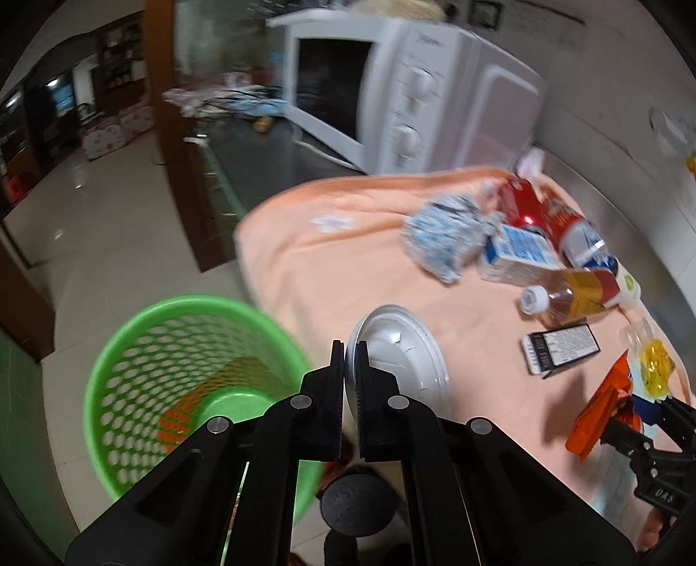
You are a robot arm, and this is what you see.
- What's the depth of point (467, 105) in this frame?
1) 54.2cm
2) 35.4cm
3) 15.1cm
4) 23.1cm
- 4
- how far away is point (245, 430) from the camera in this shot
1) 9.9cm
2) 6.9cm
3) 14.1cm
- 2
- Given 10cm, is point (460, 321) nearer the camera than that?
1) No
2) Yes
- 1
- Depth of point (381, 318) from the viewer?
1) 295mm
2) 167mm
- 2
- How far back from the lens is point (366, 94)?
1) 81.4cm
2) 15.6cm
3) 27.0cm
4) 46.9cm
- 3
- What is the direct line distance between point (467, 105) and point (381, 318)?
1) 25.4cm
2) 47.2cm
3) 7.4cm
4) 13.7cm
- 1
